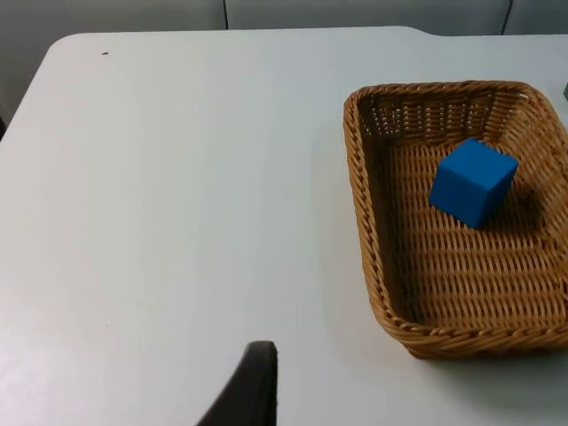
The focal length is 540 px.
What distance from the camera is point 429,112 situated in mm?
573

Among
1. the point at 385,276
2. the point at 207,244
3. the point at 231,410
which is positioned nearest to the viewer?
the point at 231,410

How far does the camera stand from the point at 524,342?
15.06 inches

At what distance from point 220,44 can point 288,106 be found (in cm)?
17.1

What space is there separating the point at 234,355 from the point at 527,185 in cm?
32.4

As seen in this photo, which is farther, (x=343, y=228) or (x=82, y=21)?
(x=82, y=21)

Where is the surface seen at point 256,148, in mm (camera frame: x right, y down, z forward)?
(-35, -83, 609)

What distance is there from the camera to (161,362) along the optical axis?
1.441ft

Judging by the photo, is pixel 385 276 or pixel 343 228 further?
pixel 343 228

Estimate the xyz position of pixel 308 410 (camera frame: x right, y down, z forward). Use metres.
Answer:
(0.016, 0.141, 0.409)

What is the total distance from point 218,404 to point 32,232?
20.10 inches

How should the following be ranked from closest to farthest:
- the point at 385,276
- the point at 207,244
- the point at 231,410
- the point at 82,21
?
the point at 231,410 → the point at 385,276 → the point at 207,244 → the point at 82,21

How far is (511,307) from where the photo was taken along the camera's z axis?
453mm

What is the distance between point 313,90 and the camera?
677mm

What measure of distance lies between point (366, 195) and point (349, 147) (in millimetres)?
67

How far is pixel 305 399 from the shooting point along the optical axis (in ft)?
1.36

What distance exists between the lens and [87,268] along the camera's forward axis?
1.655 ft

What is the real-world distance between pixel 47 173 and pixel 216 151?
182 mm

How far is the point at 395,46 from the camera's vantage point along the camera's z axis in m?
0.74

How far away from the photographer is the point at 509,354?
1.414 ft

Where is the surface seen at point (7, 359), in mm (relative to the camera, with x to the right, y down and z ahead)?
(-227, 111, 446)

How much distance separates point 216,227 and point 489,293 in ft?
0.84

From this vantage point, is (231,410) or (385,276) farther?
(385,276)
